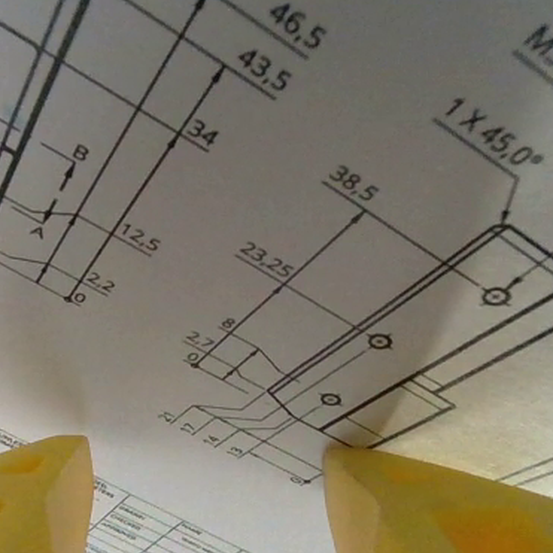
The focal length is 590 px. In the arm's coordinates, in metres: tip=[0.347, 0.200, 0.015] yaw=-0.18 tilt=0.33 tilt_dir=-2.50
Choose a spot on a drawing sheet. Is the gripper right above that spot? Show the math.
Drawing sheet: at (224, 188)
Where the gripper would land: (215, 458)
Offset right in the picture: about 0.000 m
Offset up in the picture: about 0.052 m
Picture right, in the arm's axes = (cos(yaw), sin(yaw)) = (cos(-0.18), sin(-0.18)) = (0.984, -0.179)
Picture up, in the arm's axes = (-sin(yaw), cos(yaw)) = (0.179, 0.984)
Move = offset right * picture right + offset up * picture up = 0.000 * (0.984, -0.179) + 0.052 * (0.179, 0.984) = (0.009, 0.051) m
Target = tip + move = (0.347, 0.200) + (0.009, 0.051) = (0.356, 0.251) m
Length of the move = sqrt(0.009^2 + 0.051^2) = 0.052 m
Lined up (within 0.02 m)? 0.052 >= 0.02, so no
